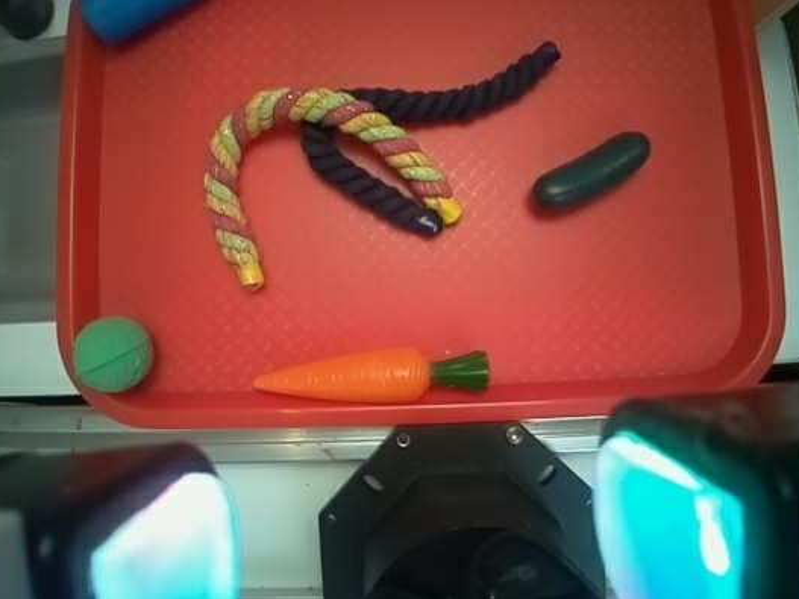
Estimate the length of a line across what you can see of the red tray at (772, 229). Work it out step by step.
True size ~ 40.6 cm
Edge pixels: (59, 177), (772, 177)
Size in the image = 772 - 59 = 713 px
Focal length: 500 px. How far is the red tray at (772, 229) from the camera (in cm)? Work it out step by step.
Depth = focal length * true size / size in the image = 500 * 40.6 / 713 = 28.5 cm
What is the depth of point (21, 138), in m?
0.283
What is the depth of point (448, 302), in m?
0.281
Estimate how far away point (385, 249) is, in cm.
28.2
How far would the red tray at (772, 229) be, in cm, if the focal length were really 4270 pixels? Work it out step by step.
Depth = focal length * true size / size in the image = 4270 * 40.6 / 713 = 243.1 cm
